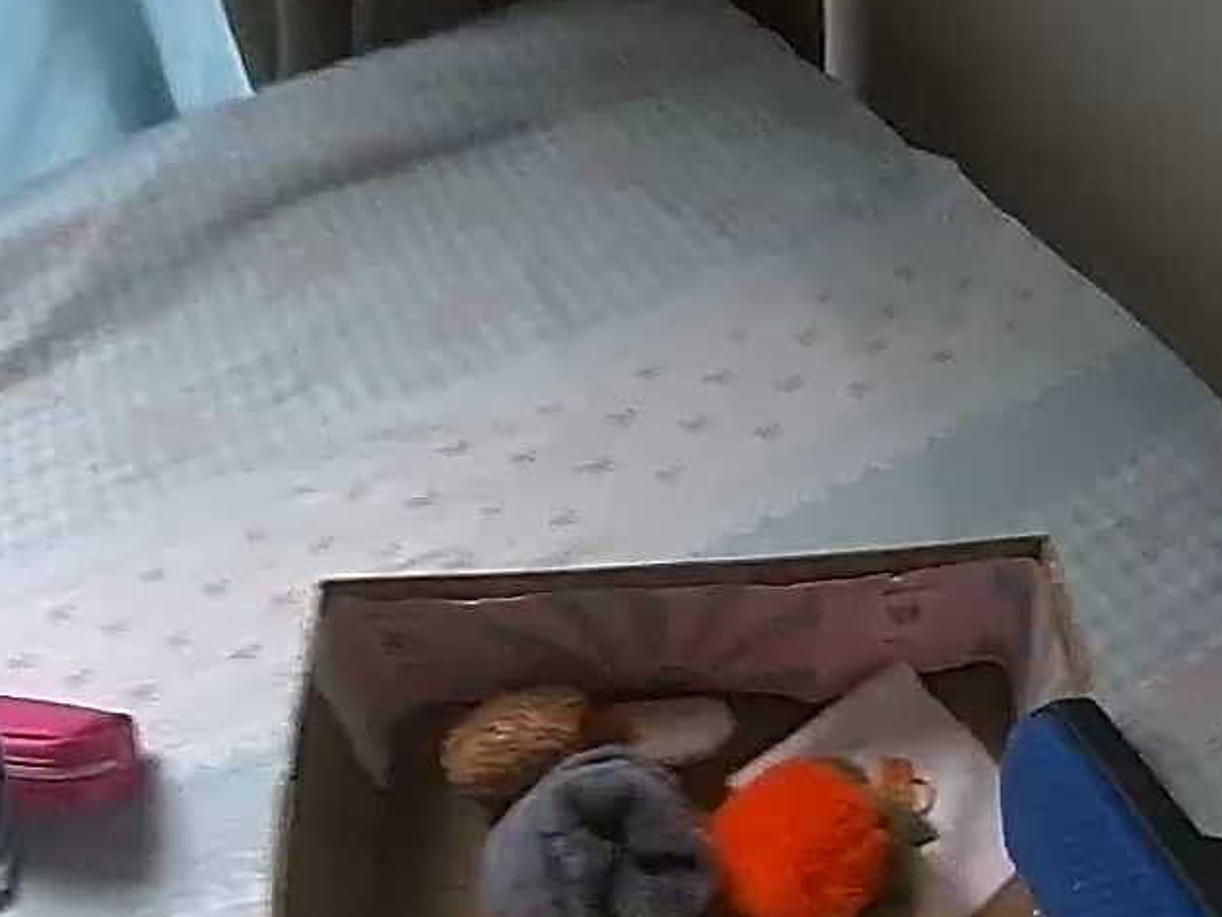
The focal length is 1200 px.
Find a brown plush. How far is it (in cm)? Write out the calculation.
Pixel: (519, 733)
Opposite edges: (446, 783), (578, 693)
Size in the image = sqrt((578 - 446)**2 + (783 - 693)**2) = 160 px
Actual size ~ 6.5 cm
Depth = focal length * actual size / size in the image = 1200 * 6.5 / 160 = 48.8 cm
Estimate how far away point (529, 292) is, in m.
0.718
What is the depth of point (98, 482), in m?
0.662
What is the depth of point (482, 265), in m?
0.740
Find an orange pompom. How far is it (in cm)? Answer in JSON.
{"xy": [803, 844], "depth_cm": 40.2}
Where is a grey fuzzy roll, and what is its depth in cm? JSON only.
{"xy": [601, 855], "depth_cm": 40.4}
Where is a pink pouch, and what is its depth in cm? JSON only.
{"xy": [65, 754], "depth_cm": 48.0}
